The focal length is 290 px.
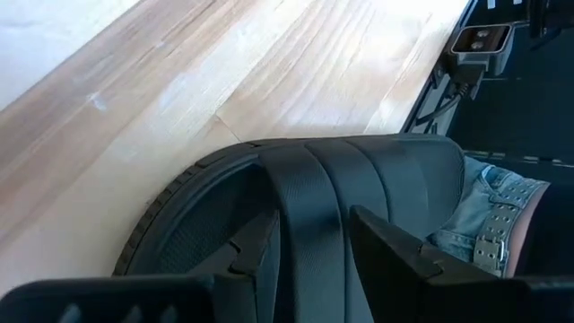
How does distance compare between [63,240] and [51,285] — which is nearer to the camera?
[51,285]

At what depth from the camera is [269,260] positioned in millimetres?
76

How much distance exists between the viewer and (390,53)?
0.711 feet

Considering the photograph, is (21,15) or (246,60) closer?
(21,15)

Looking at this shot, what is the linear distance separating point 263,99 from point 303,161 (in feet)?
0.121

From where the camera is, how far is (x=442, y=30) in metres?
0.283

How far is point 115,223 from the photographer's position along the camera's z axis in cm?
9.7

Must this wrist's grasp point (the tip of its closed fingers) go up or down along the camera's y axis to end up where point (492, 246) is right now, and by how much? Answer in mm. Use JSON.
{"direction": "down", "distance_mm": 111}

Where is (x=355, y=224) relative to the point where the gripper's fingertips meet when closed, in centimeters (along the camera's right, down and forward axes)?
(1.2, 0.1, -1.2)

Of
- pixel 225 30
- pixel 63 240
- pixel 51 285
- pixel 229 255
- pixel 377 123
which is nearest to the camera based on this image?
pixel 51 285

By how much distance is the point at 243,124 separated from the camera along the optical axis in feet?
0.424

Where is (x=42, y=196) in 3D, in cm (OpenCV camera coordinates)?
(-7.1, 0.9, 8.2)

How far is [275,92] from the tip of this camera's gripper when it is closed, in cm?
6.4

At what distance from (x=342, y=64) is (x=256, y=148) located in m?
0.087

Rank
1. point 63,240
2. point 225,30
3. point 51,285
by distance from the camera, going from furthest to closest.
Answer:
point 225,30
point 63,240
point 51,285

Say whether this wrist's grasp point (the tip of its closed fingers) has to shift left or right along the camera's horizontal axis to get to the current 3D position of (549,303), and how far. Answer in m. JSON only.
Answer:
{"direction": "right", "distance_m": 0.022}

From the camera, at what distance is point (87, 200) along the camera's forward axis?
0.090m

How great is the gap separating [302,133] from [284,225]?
66mm

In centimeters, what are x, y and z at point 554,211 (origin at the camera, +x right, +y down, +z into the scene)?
(40.9, 7.2, 44.2)

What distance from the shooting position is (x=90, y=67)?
8.6 cm

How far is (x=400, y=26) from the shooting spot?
0.222 metres

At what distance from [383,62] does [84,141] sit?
19.2cm

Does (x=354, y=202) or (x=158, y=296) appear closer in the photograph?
(x=158, y=296)

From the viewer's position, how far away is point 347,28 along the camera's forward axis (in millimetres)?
174

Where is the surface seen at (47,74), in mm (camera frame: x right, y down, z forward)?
(-67, -25, 79)

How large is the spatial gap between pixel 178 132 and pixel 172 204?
2.7 cm

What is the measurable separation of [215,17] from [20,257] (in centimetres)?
10.1
